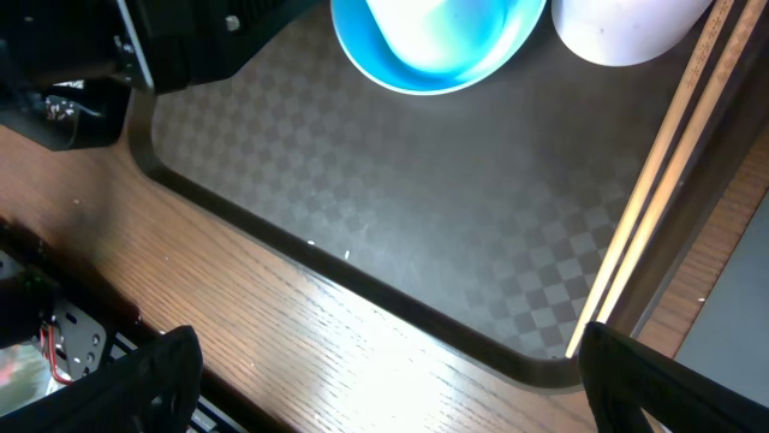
Which direction, right or left, takes the gripper closer to the white cup at <441, 31>? Return JSON.
=> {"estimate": "right"}
Quick check: is the small light-blue bowl at <369, 53> more than 10 cm away from the fingertips on the gripper, as the crow flies? Return JSON.
=> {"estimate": true}
Assess: does a 6 cm forward motion of the gripper take the fingertips past the white cup at <441, 31>? Return JSON.
=> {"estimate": false}
